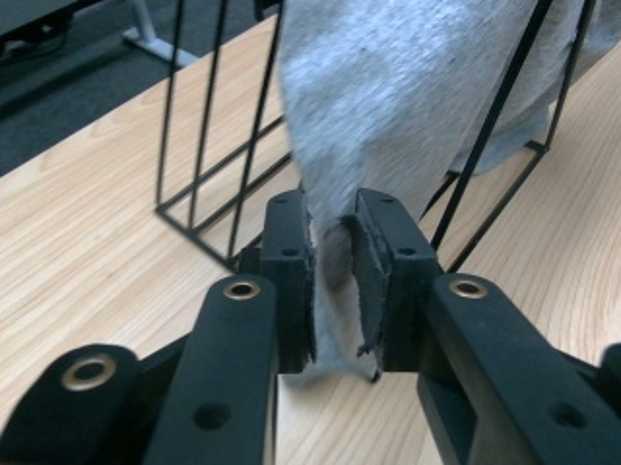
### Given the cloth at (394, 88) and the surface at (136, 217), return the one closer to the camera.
cloth at (394, 88)

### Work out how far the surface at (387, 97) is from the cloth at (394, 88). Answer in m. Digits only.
0.004

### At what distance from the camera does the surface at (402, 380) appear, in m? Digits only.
0.190

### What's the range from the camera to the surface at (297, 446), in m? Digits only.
0.174

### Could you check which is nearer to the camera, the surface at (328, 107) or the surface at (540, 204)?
surface at (328, 107)

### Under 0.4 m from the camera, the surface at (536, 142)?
Yes.

